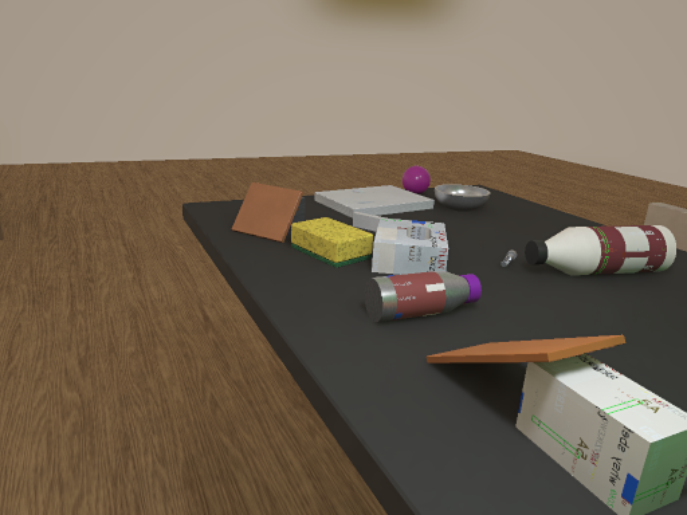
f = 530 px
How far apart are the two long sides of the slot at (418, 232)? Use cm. 3.2 cm.
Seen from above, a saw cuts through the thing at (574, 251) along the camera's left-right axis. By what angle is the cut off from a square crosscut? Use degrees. 76°.
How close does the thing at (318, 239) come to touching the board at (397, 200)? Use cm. 12.7 cm.
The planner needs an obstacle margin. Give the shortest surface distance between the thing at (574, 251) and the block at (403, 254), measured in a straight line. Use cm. 9.9 cm.
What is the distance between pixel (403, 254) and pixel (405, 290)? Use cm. 13.5 cm.
